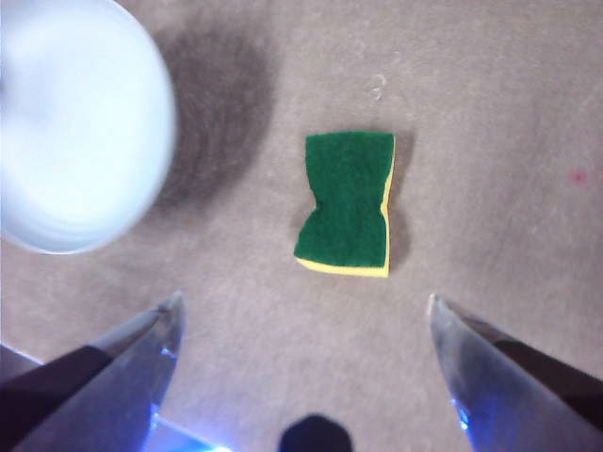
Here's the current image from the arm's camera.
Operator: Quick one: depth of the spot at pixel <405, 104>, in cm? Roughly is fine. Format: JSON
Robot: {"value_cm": 34}
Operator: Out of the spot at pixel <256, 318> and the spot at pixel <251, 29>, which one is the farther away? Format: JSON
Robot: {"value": "spot at pixel <251, 29>"}
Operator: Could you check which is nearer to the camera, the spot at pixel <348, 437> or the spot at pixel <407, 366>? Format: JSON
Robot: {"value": "spot at pixel <407, 366>"}
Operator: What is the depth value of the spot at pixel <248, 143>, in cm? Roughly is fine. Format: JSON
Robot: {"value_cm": 38}
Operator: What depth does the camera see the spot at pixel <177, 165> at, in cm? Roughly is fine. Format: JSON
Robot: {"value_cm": 40}
